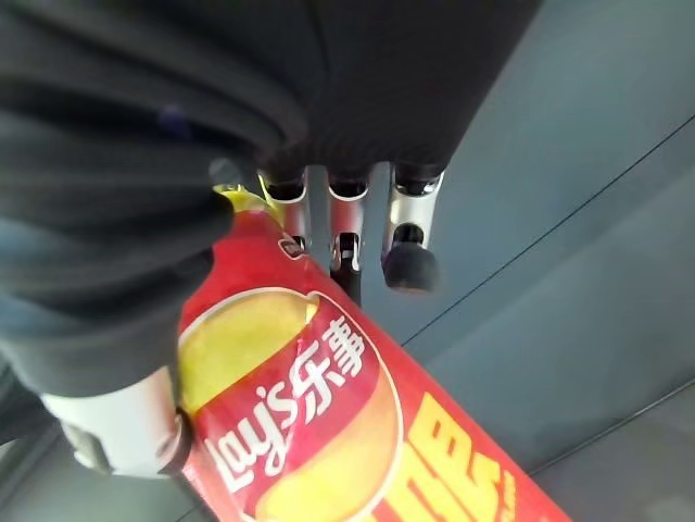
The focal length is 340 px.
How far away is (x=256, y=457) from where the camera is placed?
8.2cm

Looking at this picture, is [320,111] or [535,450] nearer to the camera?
[320,111]

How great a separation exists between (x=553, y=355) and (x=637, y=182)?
195mm

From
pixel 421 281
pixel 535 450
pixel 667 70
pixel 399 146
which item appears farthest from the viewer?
pixel 535 450

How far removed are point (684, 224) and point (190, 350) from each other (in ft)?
1.466

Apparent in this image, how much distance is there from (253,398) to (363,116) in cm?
7.1

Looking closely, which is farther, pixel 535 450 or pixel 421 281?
pixel 535 450

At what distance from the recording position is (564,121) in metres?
0.341

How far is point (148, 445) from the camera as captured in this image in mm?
77

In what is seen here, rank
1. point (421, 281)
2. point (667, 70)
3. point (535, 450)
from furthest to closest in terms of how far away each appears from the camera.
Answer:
point (535, 450), point (667, 70), point (421, 281)

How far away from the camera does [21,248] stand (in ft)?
0.155

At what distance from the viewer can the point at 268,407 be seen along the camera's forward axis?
8.4cm

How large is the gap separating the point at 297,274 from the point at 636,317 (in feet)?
1.363

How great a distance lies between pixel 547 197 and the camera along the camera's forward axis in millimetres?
360

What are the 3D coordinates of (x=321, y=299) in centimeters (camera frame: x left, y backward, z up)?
(0.3, -9.6, -0.6)

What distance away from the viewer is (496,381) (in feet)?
1.380

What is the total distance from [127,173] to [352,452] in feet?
0.239

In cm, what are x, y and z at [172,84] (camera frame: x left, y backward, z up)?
(2.3, -4.9, 2.8)

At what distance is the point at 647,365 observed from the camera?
35.8 centimetres

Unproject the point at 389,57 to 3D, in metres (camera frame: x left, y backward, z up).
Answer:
(-0.010, -0.061, 0.039)

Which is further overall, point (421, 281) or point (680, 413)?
point (680, 413)

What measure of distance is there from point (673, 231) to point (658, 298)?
0.222 ft

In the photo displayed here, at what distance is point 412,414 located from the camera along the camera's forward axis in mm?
86
